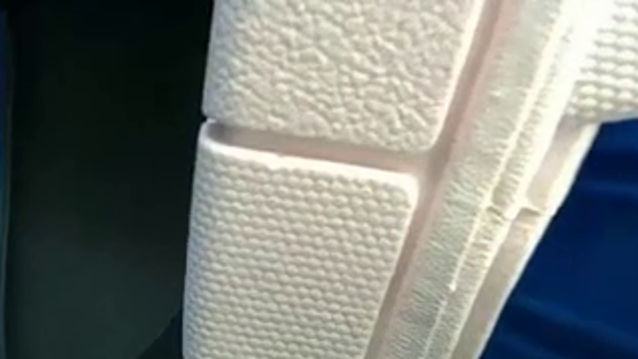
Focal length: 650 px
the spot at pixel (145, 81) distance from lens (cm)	19
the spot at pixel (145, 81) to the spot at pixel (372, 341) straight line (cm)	14
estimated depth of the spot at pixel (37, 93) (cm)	18
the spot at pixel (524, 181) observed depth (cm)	6
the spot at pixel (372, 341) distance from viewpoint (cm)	7
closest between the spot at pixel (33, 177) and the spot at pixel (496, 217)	spot at pixel (496, 217)
